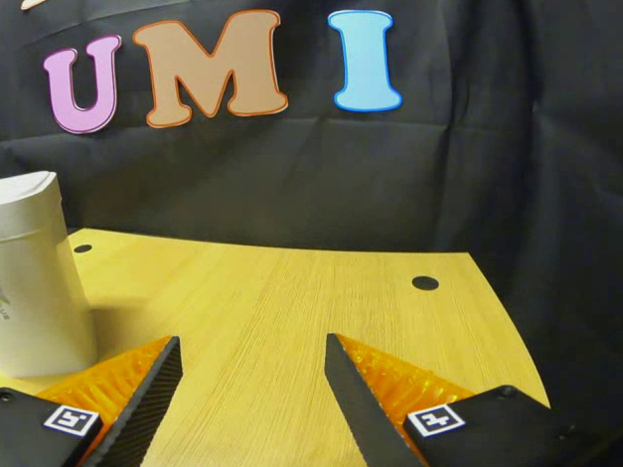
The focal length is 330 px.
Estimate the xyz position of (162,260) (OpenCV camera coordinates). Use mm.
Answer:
(-325, 70, 669)

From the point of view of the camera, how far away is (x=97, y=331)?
1.364ft

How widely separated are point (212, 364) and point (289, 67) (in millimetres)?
700

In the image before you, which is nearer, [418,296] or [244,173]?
[418,296]

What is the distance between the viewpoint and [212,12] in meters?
0.62

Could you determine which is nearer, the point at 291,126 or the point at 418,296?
the point at 418,296

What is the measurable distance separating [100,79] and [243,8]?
44.7 cm

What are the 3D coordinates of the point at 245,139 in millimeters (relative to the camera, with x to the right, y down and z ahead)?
(-150, -256, 744)

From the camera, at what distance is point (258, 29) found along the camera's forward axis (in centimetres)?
64.0

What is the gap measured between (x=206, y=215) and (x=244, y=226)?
10.9cm

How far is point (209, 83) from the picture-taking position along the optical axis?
69.4cm

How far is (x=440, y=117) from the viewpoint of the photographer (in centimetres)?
69.0

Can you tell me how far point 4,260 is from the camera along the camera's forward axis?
0.721 feet

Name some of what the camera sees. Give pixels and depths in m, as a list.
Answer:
- light wooden desktop (268, 334): 0.451 m

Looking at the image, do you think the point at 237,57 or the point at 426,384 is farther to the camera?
the point at 237,57

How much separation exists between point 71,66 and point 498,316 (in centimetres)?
119.7

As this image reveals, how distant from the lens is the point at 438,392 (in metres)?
0.10

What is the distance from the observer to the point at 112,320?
44.7 centimetres
